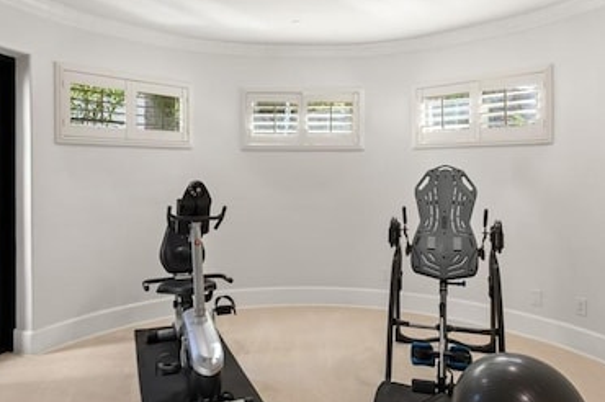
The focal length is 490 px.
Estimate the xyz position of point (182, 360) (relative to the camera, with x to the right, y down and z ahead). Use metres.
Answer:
(-0.75, 0.99, 3.13)

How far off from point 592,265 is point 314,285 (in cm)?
257

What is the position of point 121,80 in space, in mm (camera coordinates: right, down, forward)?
(-1609, -1075, 4349)

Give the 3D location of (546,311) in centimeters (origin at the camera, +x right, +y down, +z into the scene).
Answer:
(200, 90, 410)

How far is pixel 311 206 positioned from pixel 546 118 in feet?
7.70

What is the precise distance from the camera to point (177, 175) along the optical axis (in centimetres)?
476

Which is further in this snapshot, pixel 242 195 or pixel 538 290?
pixel 242 195

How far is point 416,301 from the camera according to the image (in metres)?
4.92

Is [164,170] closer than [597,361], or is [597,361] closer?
[597,361]

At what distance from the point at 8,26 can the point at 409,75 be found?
136 inches

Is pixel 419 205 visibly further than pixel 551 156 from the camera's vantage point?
No

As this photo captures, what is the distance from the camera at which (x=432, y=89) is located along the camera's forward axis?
471cm

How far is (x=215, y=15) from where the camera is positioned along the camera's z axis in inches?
159

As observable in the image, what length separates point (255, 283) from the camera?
5.17 m

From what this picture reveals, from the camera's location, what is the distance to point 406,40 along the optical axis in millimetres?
4827

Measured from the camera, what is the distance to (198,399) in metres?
2.90

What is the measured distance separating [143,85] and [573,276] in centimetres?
399

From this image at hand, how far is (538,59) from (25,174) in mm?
4202

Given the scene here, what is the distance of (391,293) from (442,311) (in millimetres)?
330

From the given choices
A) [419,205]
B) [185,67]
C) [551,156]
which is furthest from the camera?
[185,67]

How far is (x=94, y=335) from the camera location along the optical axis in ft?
13.9

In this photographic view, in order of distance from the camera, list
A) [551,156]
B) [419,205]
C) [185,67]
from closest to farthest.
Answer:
[419,205] < [551,156] < [185,67]

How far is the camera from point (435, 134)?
4680mm
